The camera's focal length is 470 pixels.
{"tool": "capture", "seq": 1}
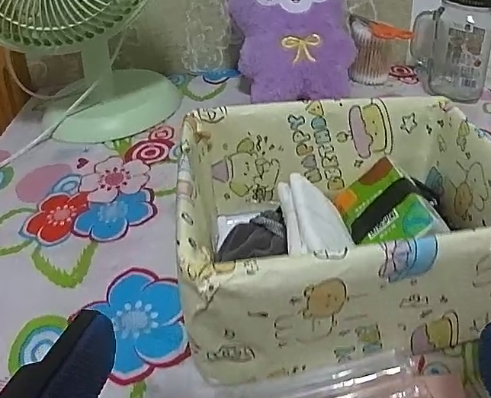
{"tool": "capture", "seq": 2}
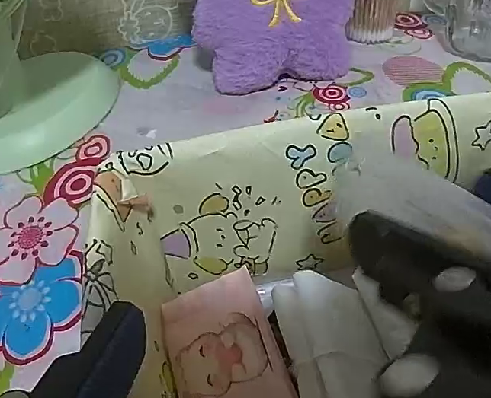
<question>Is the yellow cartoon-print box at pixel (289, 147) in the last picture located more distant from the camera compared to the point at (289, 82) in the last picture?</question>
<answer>nope</answer>
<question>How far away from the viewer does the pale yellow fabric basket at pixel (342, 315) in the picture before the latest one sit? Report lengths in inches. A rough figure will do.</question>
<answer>approximately 8 inches</answer>
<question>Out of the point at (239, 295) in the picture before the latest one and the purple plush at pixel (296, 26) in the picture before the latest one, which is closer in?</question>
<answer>the point at (239, 295) in the picture before the latest one</answer>
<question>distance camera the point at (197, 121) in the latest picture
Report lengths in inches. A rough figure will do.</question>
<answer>approximately 14 inches</answer>
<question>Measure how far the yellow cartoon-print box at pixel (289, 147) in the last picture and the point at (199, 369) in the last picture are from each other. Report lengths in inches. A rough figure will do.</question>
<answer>approximately 3 inches</answer>
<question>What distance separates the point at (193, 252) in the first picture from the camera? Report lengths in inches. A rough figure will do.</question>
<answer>approximately 8 inches</answer>
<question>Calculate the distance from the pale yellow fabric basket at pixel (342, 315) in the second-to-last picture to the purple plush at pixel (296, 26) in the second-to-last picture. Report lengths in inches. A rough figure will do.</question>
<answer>approximately 15 inches</answer>
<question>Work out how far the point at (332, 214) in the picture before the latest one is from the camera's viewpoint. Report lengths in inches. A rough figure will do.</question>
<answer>approximately 11 inches</answer>
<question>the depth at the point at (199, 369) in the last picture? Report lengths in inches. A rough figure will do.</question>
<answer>approximately 6 inches</answer>
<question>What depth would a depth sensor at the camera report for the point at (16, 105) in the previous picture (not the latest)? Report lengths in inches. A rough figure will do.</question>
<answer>approximately 24 inches</answer>
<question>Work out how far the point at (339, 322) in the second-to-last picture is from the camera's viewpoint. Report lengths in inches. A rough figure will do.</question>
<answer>approximately 8 inches</answer>
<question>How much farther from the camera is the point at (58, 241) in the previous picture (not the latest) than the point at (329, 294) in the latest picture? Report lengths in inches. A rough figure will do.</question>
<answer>8 inches</answer>
